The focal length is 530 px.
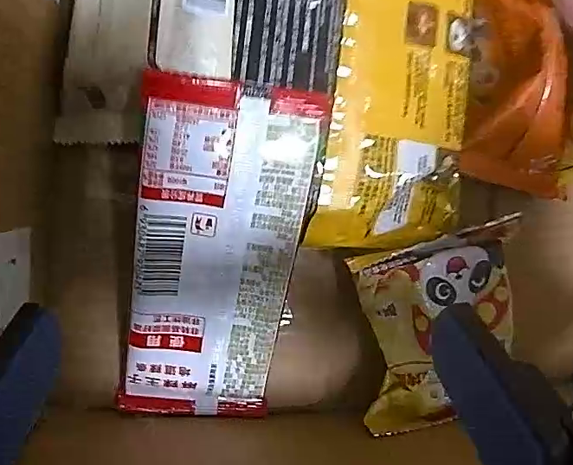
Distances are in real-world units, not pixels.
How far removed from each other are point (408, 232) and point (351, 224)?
0.03 metres

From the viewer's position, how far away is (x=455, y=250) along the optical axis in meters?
0.21

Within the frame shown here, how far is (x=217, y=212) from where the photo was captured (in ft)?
0.57

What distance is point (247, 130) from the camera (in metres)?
0.17

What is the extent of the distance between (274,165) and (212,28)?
0.05m

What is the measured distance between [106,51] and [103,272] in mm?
87

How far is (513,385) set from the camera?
0.287 ft

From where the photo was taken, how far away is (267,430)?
20.5 cm

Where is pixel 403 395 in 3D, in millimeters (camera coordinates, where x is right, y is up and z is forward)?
(49, -68, 211)

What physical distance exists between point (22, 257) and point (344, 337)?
13.4 centimetres

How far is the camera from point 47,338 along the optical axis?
0.10 meters

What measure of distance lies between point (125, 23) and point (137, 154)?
0.181 feet

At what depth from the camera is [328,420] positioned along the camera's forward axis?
0.717ft

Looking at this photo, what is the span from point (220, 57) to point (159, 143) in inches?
1.41

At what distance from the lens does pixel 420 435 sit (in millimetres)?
204

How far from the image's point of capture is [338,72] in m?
0.18

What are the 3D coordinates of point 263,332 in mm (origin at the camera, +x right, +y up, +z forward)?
(-8, -37, 196)

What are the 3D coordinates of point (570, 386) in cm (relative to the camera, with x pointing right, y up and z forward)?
(15.7, -9.0, 25.7)
